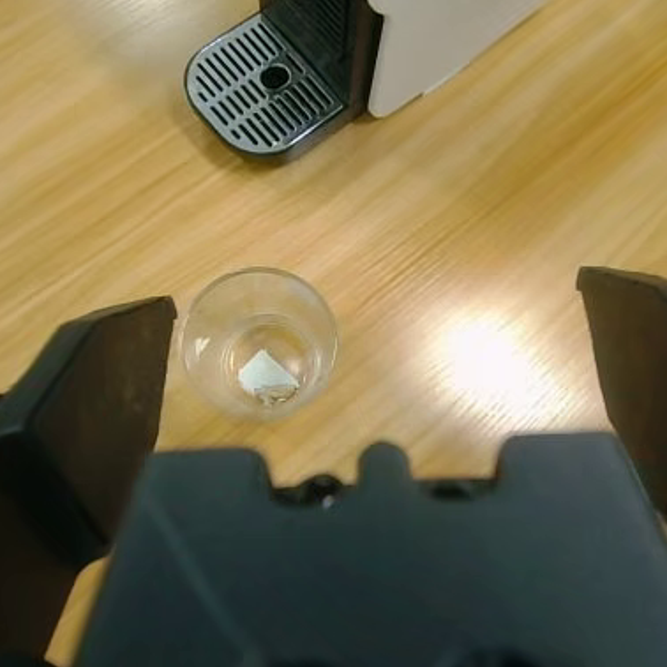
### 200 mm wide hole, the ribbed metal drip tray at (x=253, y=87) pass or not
yes

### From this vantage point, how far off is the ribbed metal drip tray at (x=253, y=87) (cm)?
It's roughly 32.5 cm from the lens.

